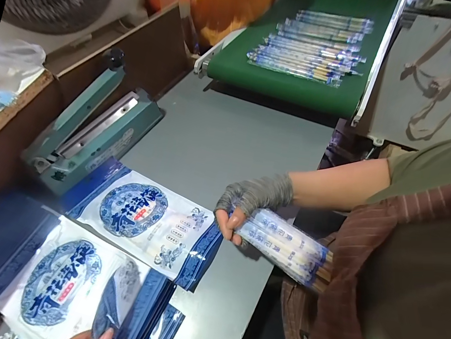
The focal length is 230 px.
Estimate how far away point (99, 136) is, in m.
0.443
